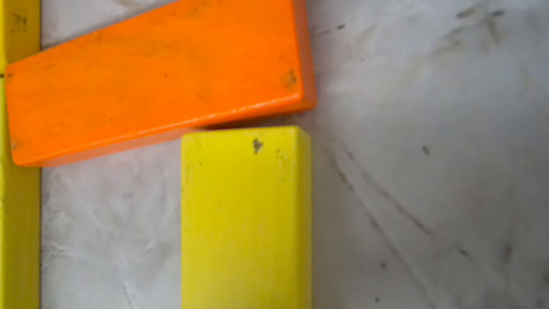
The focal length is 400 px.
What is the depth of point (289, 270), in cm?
8.5
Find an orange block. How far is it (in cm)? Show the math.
Position in the image: (209, 61)
Endpoints: (144, 14), (172, 139)
Size in the image = √((172 - 144)² + (139 - 14)²) = 128 px
Physical size ≈ 3.0 cm
Distance = focal length × physical size / size in the image = 400 × 3.0 / 128 = 9.4 cm
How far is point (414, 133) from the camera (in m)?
0.09
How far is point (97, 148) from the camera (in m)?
0.11
